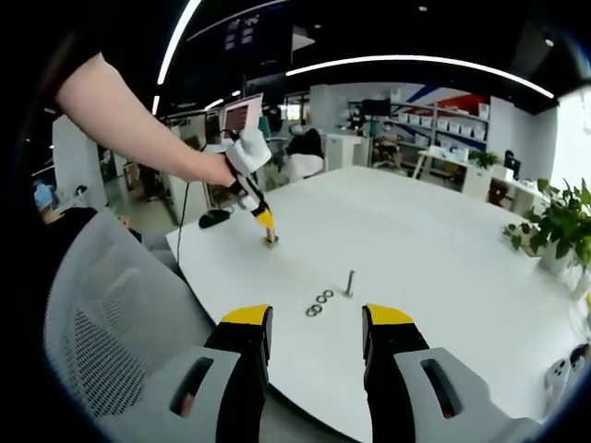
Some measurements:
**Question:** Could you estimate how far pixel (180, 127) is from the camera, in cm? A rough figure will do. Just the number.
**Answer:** 405

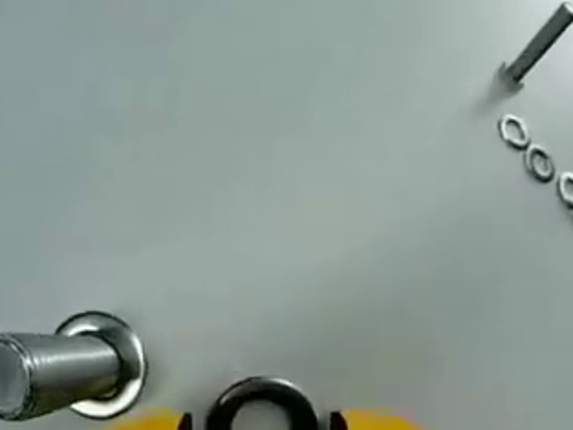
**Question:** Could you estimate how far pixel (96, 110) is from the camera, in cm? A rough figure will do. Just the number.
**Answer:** 16

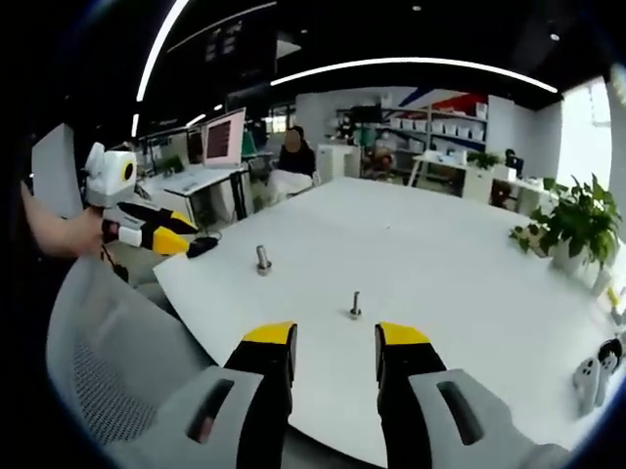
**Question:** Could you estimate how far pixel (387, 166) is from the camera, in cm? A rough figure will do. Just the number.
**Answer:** 422

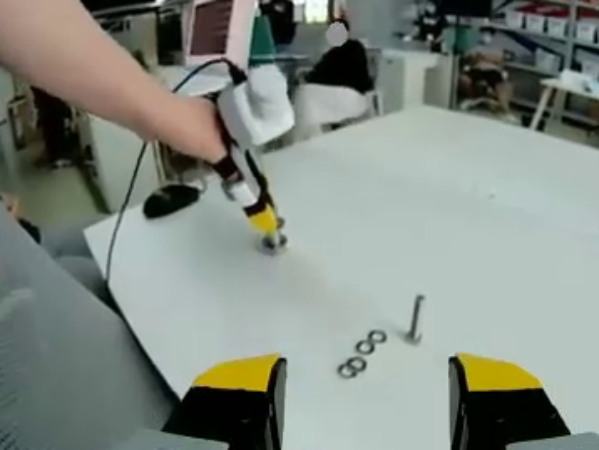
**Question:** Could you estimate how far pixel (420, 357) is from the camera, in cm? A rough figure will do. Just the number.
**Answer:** 32

